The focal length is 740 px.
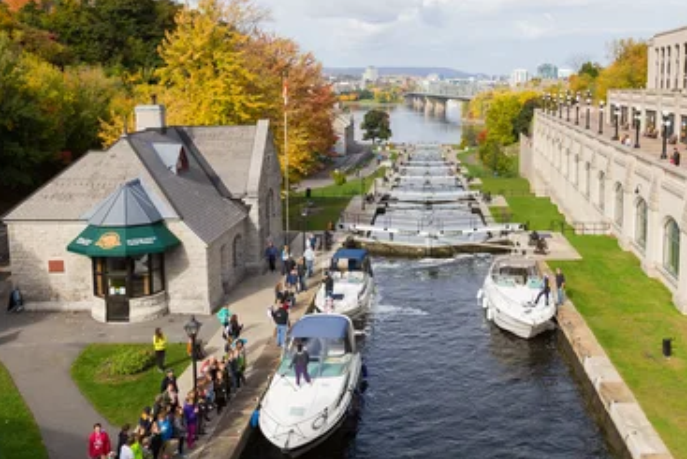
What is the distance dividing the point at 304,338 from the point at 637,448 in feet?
34.8

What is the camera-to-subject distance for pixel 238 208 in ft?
120

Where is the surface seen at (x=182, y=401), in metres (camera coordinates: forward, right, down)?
(22.75, -4.63, 5.00)

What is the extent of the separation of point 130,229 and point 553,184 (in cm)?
4876

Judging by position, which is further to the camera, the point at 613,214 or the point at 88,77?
the point at 88,77

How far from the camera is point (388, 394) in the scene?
2628 centimetres

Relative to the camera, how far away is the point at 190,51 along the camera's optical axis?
1981 inches

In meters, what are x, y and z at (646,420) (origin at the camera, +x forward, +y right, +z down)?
(20.36, 8.53, 5.38)

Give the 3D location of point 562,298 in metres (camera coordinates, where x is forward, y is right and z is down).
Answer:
(32.52, 9.82, 3.12)

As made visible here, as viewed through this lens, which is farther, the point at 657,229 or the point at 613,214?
the point at 613,214

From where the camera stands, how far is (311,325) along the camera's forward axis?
82.1 feet

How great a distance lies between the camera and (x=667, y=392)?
22028 millimetres

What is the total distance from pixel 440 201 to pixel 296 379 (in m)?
48.6

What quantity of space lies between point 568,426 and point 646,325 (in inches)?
310

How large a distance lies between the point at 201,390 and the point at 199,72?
32.4 metres

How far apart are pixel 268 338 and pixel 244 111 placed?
25634 mm

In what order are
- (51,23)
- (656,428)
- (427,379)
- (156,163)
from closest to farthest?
(656,428) < (427,379) < (156,163) < (51,23)

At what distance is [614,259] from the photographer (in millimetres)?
39871

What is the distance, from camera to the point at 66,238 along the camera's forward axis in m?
31.8

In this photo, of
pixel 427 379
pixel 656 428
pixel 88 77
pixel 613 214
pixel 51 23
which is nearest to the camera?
pixel 656 428

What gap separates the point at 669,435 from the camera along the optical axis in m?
19.3

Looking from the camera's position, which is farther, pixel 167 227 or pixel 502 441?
pixel 167 227

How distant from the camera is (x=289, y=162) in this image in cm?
5438
